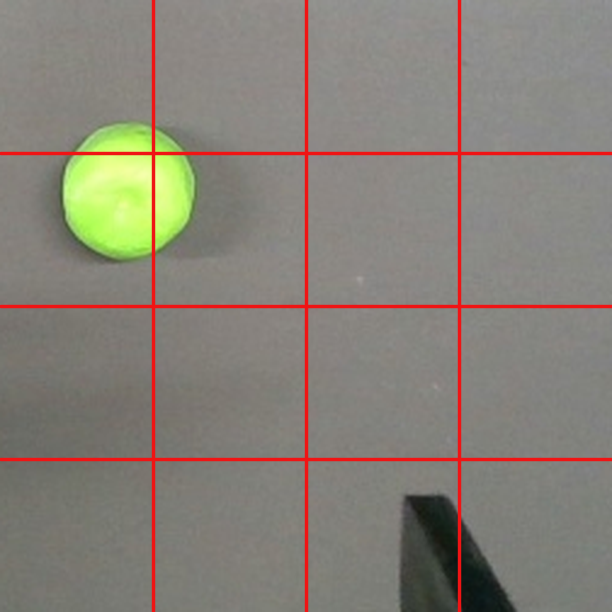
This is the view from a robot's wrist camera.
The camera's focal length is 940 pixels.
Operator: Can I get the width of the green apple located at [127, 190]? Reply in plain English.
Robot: About 7.5 cm.
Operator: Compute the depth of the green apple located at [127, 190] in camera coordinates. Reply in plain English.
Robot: It's 51.6 cm away.
